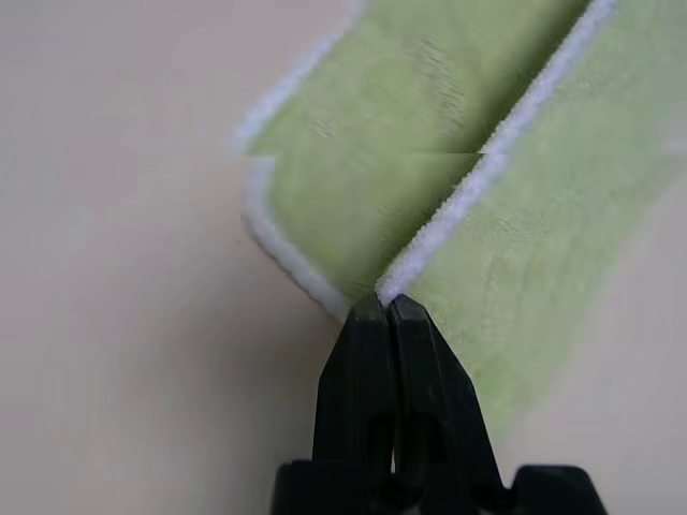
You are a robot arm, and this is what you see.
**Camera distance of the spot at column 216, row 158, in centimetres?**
Somewhere near 21.1cm.

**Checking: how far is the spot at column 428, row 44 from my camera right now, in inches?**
Maybe 8.4in.

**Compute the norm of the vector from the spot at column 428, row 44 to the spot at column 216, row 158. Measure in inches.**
I'd say 4.8in.

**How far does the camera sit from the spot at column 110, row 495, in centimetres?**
About 17.8cm from the camera.

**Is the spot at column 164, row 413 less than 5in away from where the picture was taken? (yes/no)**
No

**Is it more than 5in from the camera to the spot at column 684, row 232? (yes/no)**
Yes

